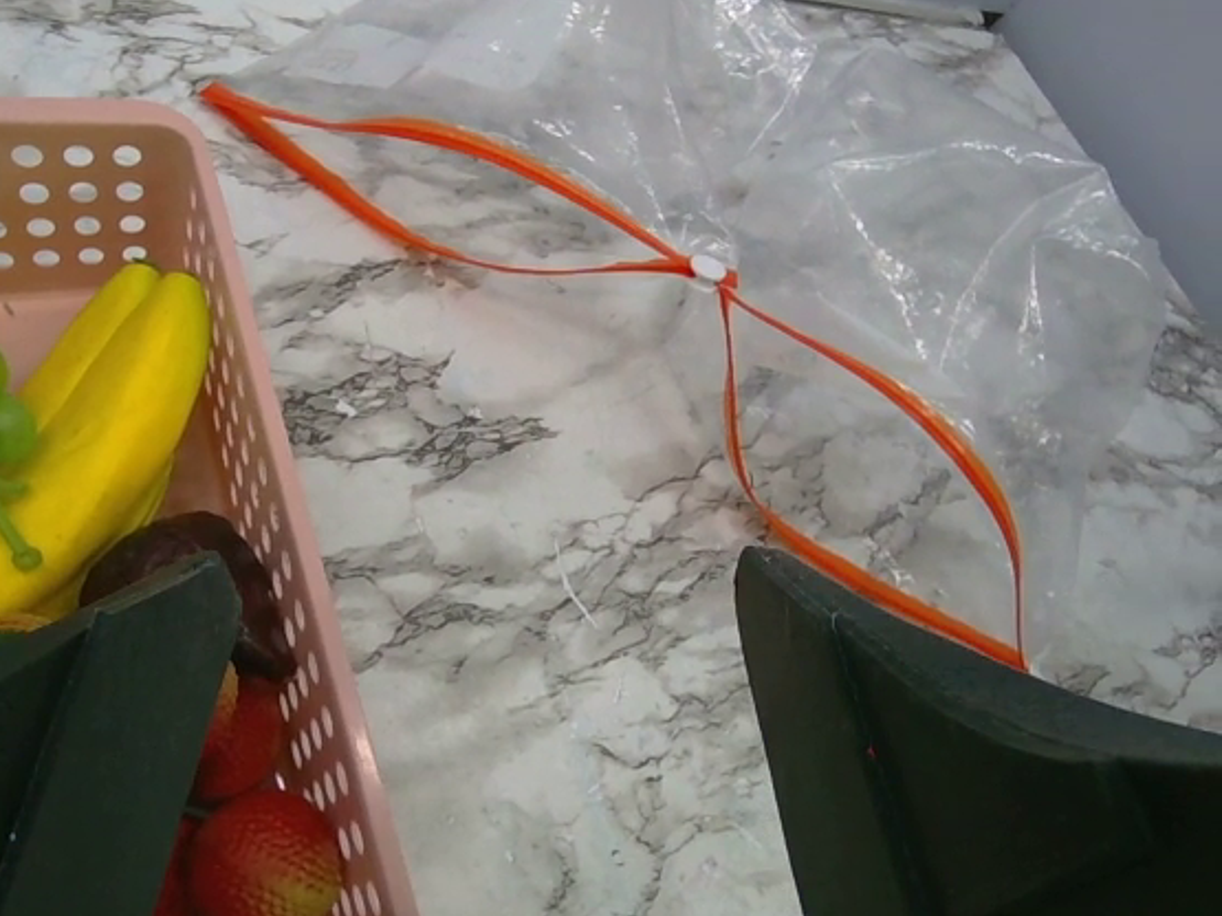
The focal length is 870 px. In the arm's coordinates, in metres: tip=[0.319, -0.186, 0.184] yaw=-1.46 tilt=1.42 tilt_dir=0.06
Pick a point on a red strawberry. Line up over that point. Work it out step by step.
Red strawberry: pixel (265, 862)
Where the gripper would land: (331, 763)
Offset right in the image ≈ -0.022 m
Offset up in the image ≈ -0.037 m
Image right, in the arm's axes = (cos(yaw), sin(yaw)) = (cos(-1.46), sin(-1.46)) = (0.111, -0.994)
Image up, in the arm's axes = (-sin(yaw), cos(yaw)) = (0.994, 0.111)
Move = offset right × image right + offset up × image up = -0.022 × (0.111, -0.994) + (-0.037) × (0.994, 0.111) = (-0.039, 0.018) m
New position = tip + move = (0.319, -0.186) + (-0.039, 0.018) = (0.280, -0.168) m
Distance to move = √((-0.039)² + 0.018²) = 0.043 m
Lined up before moving (within 0.02 m)? 0.043 ≥ 0.02, so no
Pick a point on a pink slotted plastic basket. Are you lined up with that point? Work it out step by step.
Pink slotted plastic basket: pixel (100, 183)
Where the gripper would land: (331, 763)
Offset right in the image ≈ -0.106 m
Offset up in the image ≈ 0.170 m
Image right, in the arm's axes = (cos(yaw), sin(yaw)) = (cos(-1.46), sin(-1.46)) = (0.111, -0.994)
Image up, in the arm's axes = (-sin(yaw), cos(yaw)) = (0.994, 0.111)
Move = offset right × image right + offset up × image up = -0.106 × (0.111, -0.994) + 0.170 × (0.994, 0.111) = (0.157, 0.124) m
New position = tip + move = (0.319, -0.186) + (0.157, 0.124) = (0.476, -0.062) m
Distance to move = √(0.157² + 0.124²) = 0.200 m
Lined up (within 0.02 m)? 0.200 ≥ 0.02, so no
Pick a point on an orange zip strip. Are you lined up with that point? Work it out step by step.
Orange zip strip: pixel (256, 117)
Where the gripper would land: (331, 763)
Offset right in the image ≈ -0.067 m
Offset up in the image ≈ 0.278 m
Image right, in the arm's axes = (cos(yaw), sin(yaw)) = (cos(-1.46), sin(-1.46)) = (0.111, -0.994)
Image up, in the arm's axes = (-sin(yaw), cos(yaw)) = (0.994, 0.111)
Move = offset right × image right + offset up × image up = -0.067 × (0.111, -0.994) + 0.278 × (0.994, 0.111) = (0.269, 0.097) m
New position = tip + move = (0.319, -0.186) + (0.269, 0.097) = (0.588, -0.089) m
Distance to move = √(0.269² + 0.097²) = 0.286 m
Lined up (within 0.02 m)? 0.286 ≥ 0.02, so no
